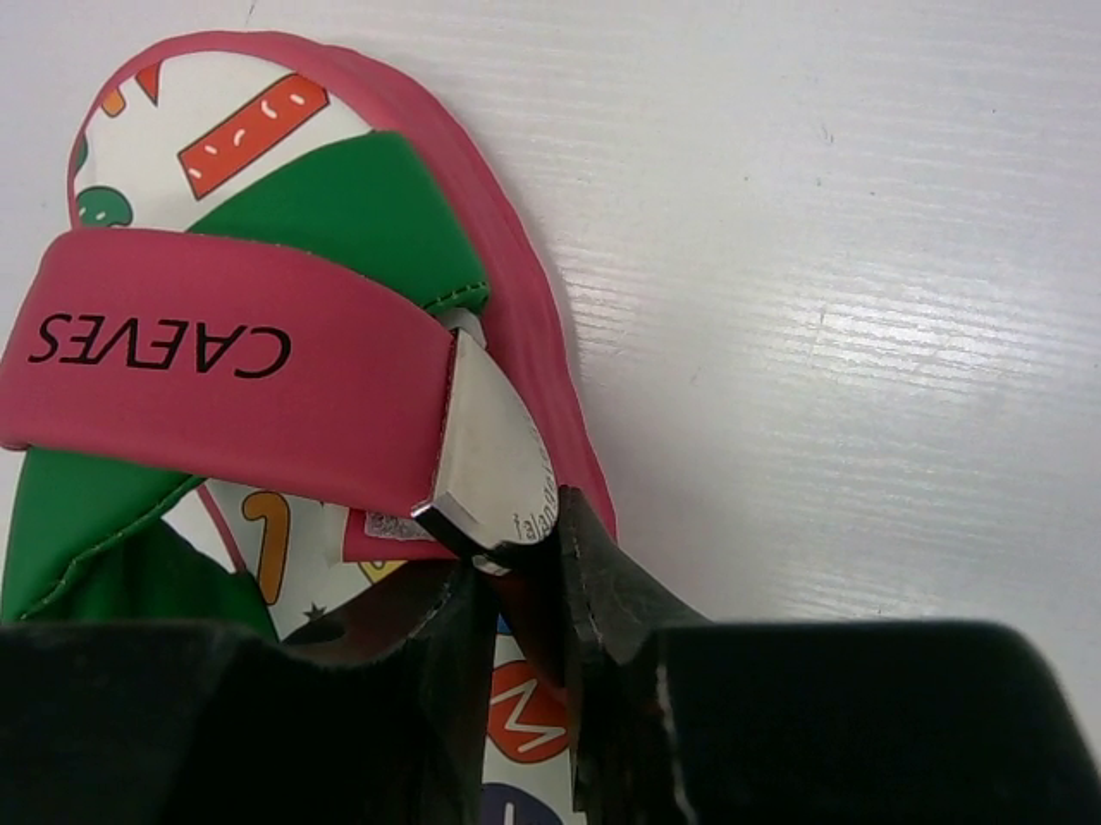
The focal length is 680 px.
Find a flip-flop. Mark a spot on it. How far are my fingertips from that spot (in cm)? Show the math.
Where the fingertips would meet: pixel (530, 505), depth: about 14.9 cm
Flip-flop: pixel (231, 360), depth: about 10.8 cm
Ahead = object depth - fingertip depth = 10.8 - 14.9 = -4.1 cm
Right of the fingertips: about -4.6 cm
Down from the fingertips: about -2.8 cm
Distance = sqrt(ahead^2 + right^2 + down^2) = sqrt((-4.1)^2 + (-4.6)^2 + (-2.8)^2) = 6.8 cm
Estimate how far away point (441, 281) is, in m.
0.14
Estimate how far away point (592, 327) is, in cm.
17.8
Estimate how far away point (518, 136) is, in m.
0.18
